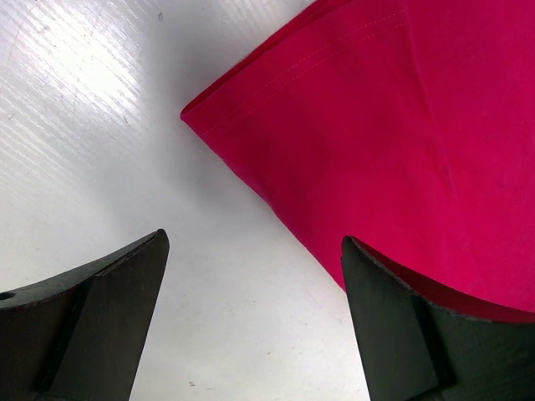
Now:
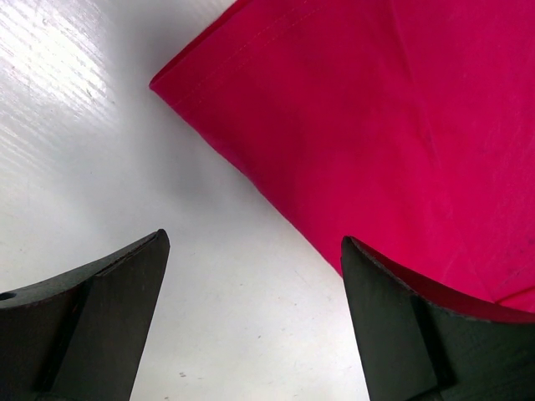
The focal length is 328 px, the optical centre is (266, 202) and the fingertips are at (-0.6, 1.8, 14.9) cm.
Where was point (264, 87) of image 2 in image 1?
[287, 120]
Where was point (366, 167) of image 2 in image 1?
[382, 197]
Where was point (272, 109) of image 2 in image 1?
[293, 140]
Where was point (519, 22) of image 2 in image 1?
out of view
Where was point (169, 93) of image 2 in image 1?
[197, 124]
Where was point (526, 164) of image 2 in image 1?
out of view
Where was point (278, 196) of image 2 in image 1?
[294, 220]
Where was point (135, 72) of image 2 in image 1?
[168, 103]
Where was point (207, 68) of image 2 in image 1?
[234, 102]
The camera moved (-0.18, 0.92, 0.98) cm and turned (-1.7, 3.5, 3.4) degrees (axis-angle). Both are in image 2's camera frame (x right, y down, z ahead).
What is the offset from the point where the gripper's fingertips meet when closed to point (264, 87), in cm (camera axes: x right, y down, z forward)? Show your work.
In image 1: (287, 120)
Lens distortion: small
With the camera's turn undone = (287, 120) rotated by (1.7, -3.5, -3.4) degrees = (262, 109)
Parallax in y = 109 - 87 = 22 px
Pixels from centre = 109 - 202 = -93 px
Depth = (focal length × move down - pixels from centre × move ahead) / parallax = (328 × 0.92 - (-93) × 0.98) / 22 = (301.76 - (-91.14)) / 22 = 392.9 / 22 = 17.9 cm
Right of the camera = (x - centre x) × depth / focal length = (264 - 266) × 17.9 / 328 = -0.1 cm
Down from the camera = (y - centre y) × depth / focal length = (87 - 202) × 17.9 / 328 = -6.3 cm
From the fingertips = (right, down, depth) - fingertips = (-0.1, -6.3, 17.9) - (-0.6, 1.8, 14.9) = (0.5, -8.1, 3.0) cm
Between the fingers? no
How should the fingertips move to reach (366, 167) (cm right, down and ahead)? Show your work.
In image 1: (382, 197)
Lens distortion: small
With the camera's turn undone = (382, 197) rotated by (1.7, -3.5, -3.4) degrees = (359, 181)
Parallax in y = 181 - 167 = 14 px
Pixels from centre = 181 - 202 = -21 px
Depth = (focal length × move down - pixels from centre × move ahead) / parallax = (328 × 0.92 - (-21) × 0.98) / 14 = (301.76 - (-20.58)) / 14 = 322.34 / 14 = 23.0 cm
Right of the camera = (x - centre x) × depth / focal length = (366 - 266) × 23.0 / 328 = 7.0 cm
Down from the camera = (y - centre y) × depth / focal length = (167 - 202) × 23.0 / 328 = -2.5 cm
From the fingertips = (right, down, depth) - fingertips = (7.0, -2.5, 23.0) - (-0.6, 1.8, 14.9) = (7.6, -4.3, 8.1) cm
Between the fingers? no
